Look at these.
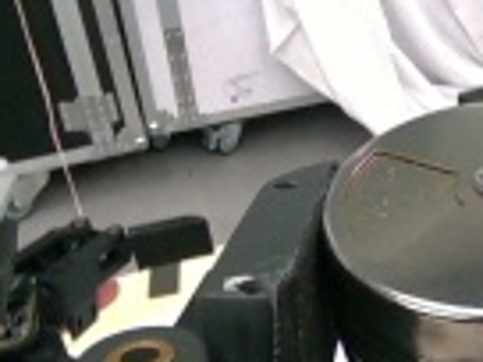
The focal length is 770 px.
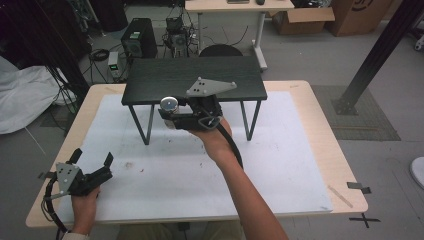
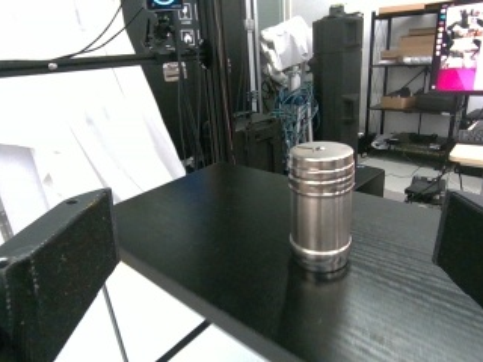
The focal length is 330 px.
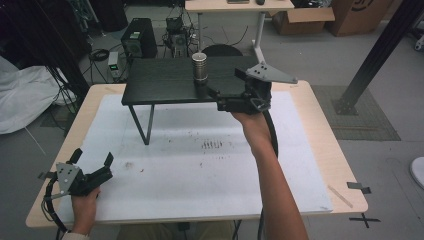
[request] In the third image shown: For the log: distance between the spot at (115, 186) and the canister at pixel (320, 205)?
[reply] about 1.81 metres
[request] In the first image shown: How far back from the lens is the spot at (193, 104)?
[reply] about 1.93 metres
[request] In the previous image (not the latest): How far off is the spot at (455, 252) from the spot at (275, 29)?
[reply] about 2.91 metres
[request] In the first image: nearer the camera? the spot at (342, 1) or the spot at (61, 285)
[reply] the spot at (61, 285)
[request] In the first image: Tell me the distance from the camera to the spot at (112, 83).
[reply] about 1.86 metres
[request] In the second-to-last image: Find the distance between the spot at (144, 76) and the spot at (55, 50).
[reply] about 0.45 metres
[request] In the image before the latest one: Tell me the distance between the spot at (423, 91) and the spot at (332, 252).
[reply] about 3.16 metres
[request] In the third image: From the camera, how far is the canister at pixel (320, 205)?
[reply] about 0.20 metres
